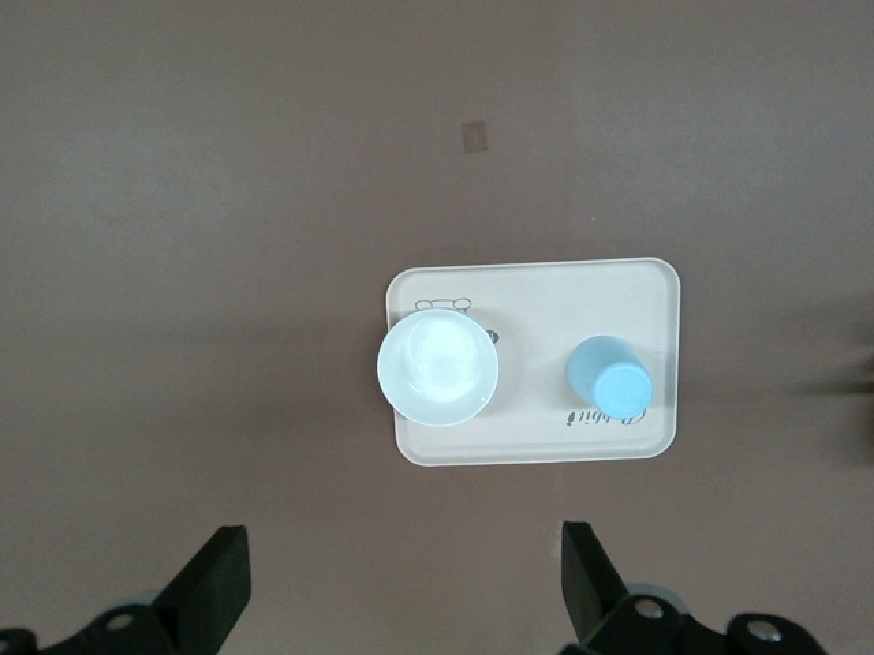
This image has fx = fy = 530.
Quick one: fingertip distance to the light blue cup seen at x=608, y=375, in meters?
0.342 meters
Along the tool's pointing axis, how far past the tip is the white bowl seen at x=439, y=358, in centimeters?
39.3 centimeters
